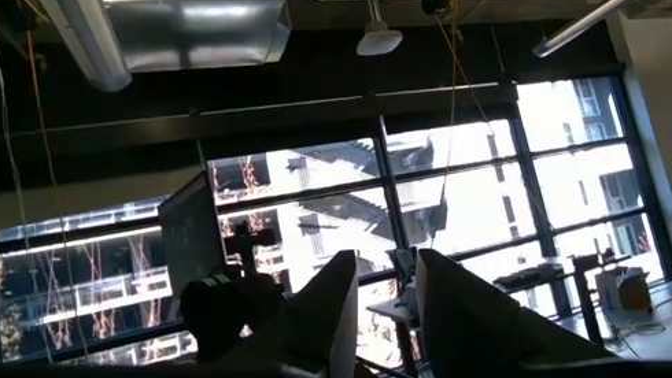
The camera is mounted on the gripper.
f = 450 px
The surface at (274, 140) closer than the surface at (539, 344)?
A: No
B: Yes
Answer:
A
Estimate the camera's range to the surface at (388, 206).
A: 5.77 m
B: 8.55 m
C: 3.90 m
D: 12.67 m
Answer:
C
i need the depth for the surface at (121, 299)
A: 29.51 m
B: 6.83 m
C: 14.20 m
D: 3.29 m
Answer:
D
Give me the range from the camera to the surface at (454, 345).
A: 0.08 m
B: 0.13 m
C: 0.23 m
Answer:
A
